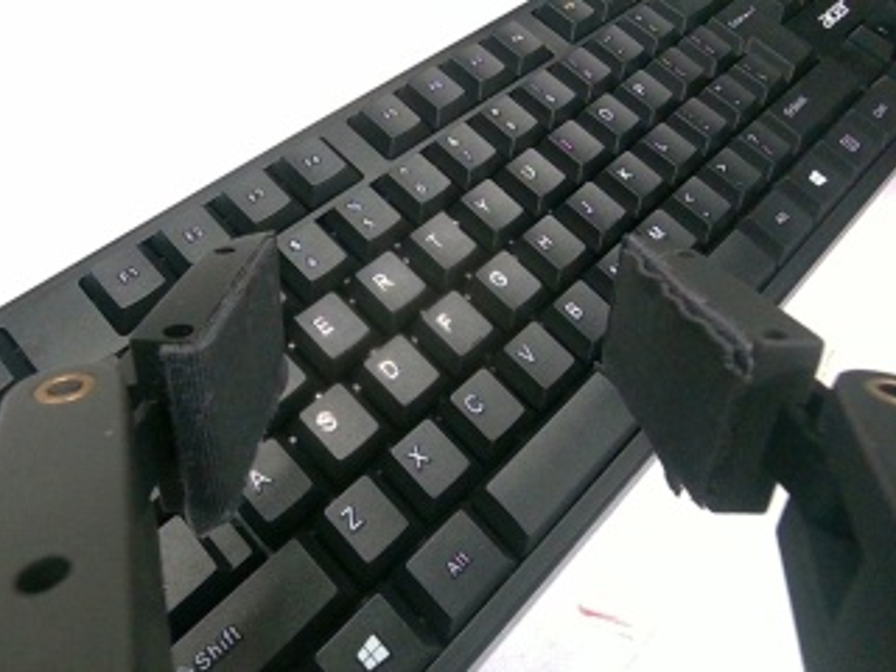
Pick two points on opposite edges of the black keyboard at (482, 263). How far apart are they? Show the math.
Real size: about 13.1 cm
Opposite edges: (379, 87), (617, 493)
Size in the image = sqrt((617 - 379)^2 + (493 - 87)^2) = 471 px
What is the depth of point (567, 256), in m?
0.160
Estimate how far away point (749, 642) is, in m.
0.141
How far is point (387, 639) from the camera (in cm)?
11.7
